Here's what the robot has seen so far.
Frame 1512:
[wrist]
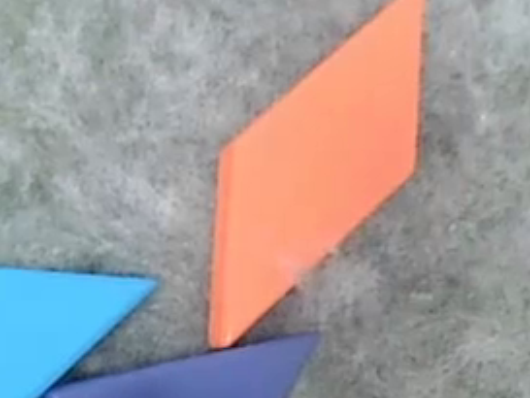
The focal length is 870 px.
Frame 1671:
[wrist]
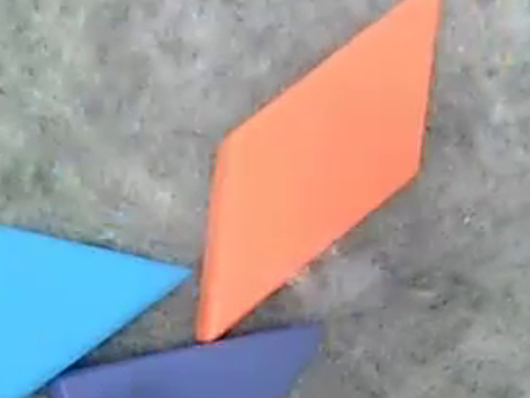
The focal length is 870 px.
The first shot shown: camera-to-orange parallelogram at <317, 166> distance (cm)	15.7
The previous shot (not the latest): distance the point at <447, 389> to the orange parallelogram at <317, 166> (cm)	5.0
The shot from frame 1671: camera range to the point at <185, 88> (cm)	15.5
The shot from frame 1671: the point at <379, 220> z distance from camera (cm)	16.5
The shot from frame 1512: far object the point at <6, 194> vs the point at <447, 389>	point at <447, 389>
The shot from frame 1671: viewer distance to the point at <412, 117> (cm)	16.4
